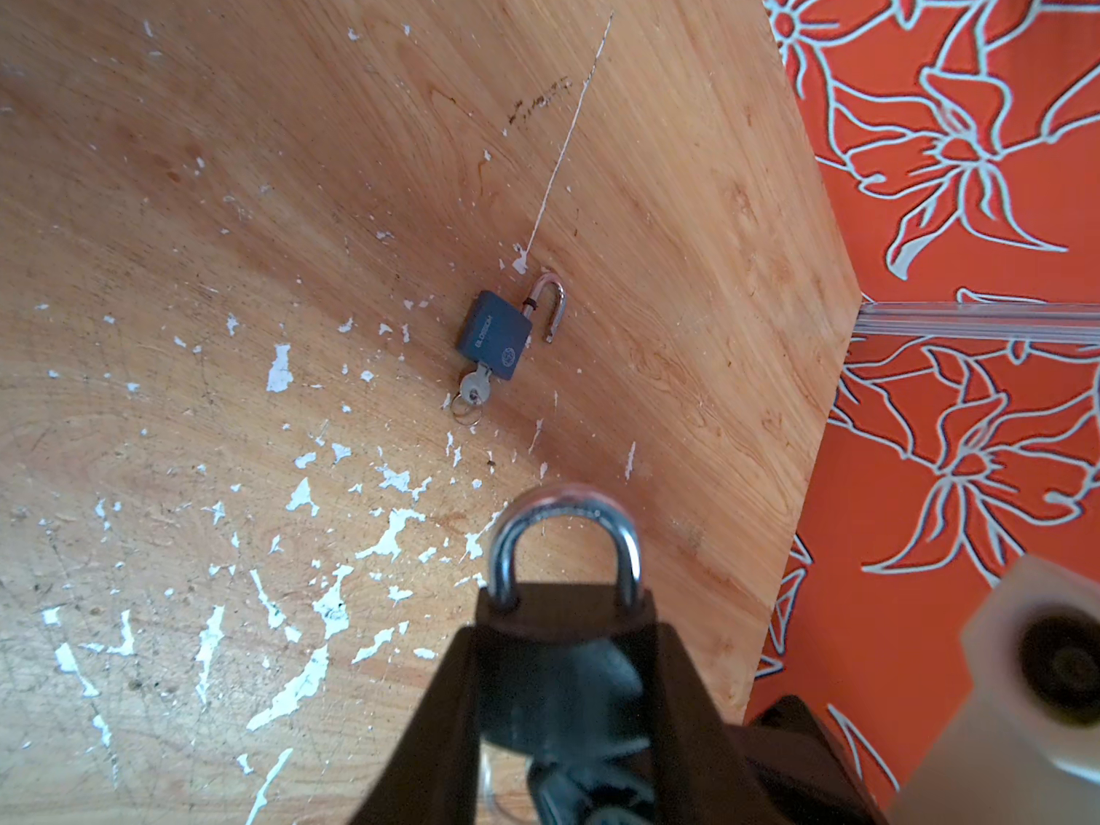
The camera is separated from the silver shackle at 546,502 by 3.2 inches.
The width across the dark padlock at 566,656 works out to 1.2 inches.
A ruler laid along the dark padlock at 566,656 would read about 1.8 inches.
The dark padlock at 566,656 lies at a distance from the silver shackle at 546,502 of about 0.9 inches.
Measured from the camera, the dark padlock at 566,656 is 3.2 inches away.
